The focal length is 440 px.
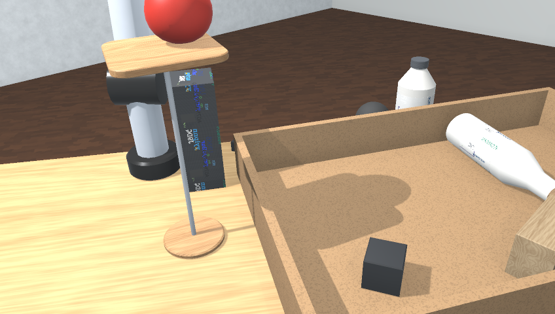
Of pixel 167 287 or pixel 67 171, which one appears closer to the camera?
pixel 167 287

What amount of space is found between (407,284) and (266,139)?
12.38 inches

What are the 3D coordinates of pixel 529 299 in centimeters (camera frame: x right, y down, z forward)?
(24.0, 13.6, 41.5)

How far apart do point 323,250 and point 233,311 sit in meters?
0.140

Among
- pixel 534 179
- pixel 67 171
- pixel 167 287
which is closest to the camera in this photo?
pixel 167 287

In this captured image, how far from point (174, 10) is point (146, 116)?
28.9 cm

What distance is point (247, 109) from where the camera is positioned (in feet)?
8.450

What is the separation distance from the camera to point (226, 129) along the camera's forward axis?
2352 mm

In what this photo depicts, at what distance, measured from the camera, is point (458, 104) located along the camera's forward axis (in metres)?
0.770

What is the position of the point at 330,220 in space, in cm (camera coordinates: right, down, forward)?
(7.5, 9.0, 61.3)

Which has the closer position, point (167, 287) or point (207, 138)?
point (167, 287)

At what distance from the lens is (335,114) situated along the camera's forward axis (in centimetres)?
246.7

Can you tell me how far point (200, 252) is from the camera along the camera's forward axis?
1.835 feet

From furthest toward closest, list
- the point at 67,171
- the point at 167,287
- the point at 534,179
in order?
the point at 67,171
the point at 534,179
the point at 167,287

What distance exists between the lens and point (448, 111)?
772 mm

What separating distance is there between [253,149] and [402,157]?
10.26 inches

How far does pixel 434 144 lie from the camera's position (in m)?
0.792

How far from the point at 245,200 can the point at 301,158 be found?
132 mm

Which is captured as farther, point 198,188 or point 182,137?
point 198,188

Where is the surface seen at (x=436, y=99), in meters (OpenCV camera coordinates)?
(0.948, -0.346, 2.608)

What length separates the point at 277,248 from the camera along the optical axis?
462 mm

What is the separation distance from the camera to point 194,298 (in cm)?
50.4

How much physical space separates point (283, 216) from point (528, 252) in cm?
30.5
